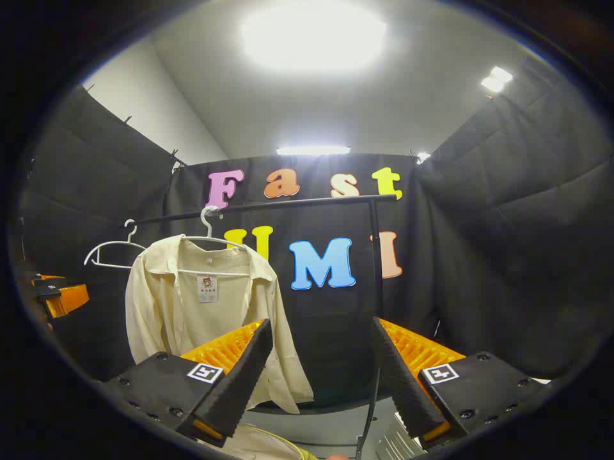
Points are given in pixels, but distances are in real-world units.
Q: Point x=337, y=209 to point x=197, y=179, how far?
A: 1.03 meters
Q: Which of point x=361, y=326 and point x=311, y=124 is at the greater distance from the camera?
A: point x=311, y=124
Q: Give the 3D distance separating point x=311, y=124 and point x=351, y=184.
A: 2.02 meters
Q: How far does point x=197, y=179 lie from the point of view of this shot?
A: 1.30 meters
